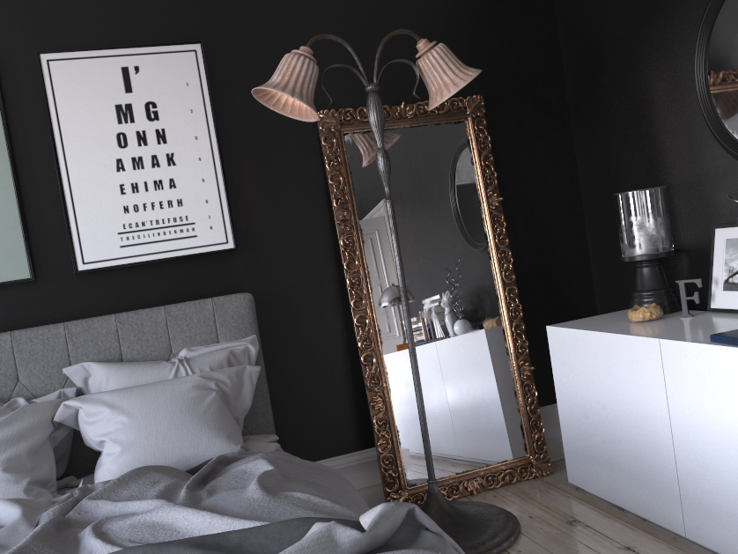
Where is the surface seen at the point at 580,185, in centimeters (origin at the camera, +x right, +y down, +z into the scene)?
(128, -56, 469)

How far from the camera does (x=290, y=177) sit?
4196 millimetres

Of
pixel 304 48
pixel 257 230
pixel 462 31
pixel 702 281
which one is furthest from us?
pixel 462 31

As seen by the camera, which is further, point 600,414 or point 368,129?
point 368,129

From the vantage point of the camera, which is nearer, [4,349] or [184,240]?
[4,349]

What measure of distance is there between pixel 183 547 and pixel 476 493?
2503 millimetres

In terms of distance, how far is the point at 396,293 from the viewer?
4246 millimetres

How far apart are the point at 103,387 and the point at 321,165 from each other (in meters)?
1.59

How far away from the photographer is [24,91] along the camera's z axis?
3.83m

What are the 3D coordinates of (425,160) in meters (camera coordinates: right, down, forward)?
(0.32, -0.65, 4.36)

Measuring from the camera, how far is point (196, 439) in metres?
3.27

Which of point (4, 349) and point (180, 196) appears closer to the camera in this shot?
point (4, 349)

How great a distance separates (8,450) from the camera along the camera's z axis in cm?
317

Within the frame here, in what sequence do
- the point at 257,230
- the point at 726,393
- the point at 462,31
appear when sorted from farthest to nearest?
the point at 462,31 → the point at 257,230 → the point at 726,393

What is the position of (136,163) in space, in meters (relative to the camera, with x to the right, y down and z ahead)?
(-1.15, -0.56, 3.93)

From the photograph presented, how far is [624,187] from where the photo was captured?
428 cm

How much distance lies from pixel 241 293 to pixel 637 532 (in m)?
2.19

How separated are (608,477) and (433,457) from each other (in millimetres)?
954

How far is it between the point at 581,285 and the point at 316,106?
75.2 inches

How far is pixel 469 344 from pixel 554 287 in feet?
2.33

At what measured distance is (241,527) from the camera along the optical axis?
225 cm

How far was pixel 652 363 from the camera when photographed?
10.6 feet

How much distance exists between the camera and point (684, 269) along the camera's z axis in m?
3.91
